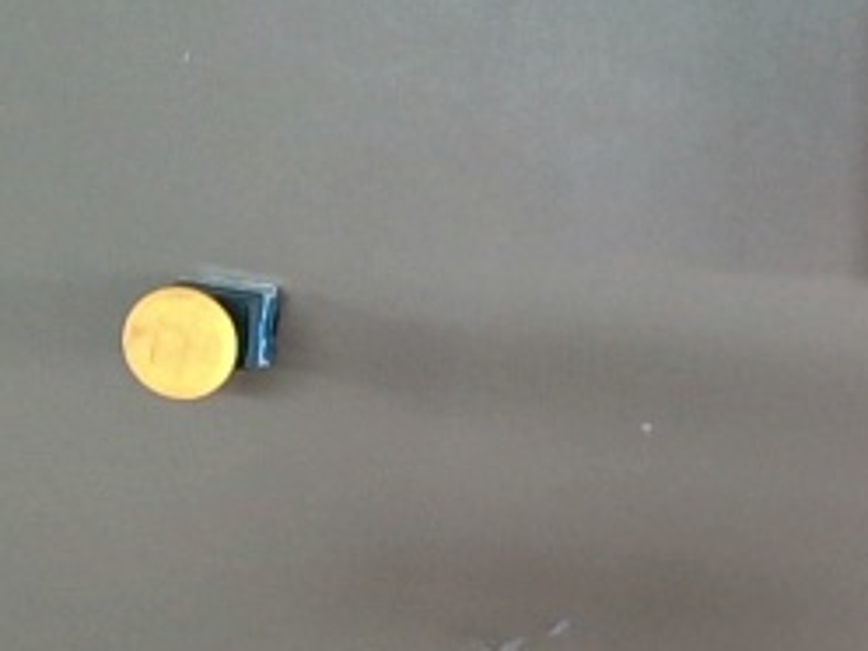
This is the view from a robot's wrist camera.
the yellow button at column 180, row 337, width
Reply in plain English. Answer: Maybe 0.040 m.
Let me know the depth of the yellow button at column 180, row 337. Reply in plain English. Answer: About 0.468 m from the camera.
